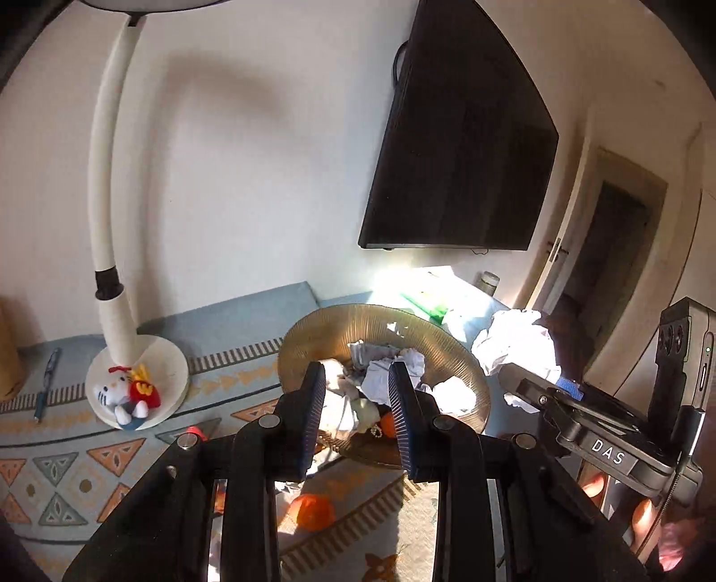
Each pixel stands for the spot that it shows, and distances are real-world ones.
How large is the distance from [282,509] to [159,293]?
0.335 meters

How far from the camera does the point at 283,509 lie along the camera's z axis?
20.4 centimetres

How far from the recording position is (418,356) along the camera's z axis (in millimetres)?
379

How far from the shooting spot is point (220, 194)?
1.084 feet

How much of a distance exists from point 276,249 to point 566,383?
43.2 centimetres

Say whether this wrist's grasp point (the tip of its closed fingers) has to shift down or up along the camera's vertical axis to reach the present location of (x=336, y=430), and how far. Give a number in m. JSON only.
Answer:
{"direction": "down", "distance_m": 0.095}

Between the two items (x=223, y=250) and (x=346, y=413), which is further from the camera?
(x=223, y=250)

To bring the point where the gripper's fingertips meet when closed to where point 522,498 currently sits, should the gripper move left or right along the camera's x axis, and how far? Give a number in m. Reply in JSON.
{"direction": "right", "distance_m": 0.044}

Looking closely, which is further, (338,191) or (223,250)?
(338,191)

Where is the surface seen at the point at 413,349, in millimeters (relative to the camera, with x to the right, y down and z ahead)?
(85, 73, 387)

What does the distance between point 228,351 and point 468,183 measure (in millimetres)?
539

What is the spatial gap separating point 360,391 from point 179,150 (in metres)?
0.387

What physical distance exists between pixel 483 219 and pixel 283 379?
1.941ft

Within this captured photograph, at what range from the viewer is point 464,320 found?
25.21 inches

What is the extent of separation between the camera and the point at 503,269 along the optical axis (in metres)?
1.257

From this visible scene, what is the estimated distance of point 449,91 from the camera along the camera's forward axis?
1.116 feet

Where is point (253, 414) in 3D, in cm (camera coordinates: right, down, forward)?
(-12.3, 13.9, 29.6)

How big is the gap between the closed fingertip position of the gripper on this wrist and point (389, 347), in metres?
0.253

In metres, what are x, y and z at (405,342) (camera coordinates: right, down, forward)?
(0.081, 0.070, 0.434)

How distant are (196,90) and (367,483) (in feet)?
1.665

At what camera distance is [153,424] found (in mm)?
224

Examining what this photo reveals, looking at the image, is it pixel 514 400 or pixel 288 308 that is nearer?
pixel 514 400

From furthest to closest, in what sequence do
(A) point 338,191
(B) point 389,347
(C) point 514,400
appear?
(A) point 338,191, (B) point 389,347, (C) point 514,400

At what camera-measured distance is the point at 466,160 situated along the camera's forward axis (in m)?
0.456

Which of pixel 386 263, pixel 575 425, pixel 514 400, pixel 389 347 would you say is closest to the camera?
pixel 575 425

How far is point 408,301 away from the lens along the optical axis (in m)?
0.656

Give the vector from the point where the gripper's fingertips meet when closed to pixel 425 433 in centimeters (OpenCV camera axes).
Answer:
(2.2, 0.7, -5.5)
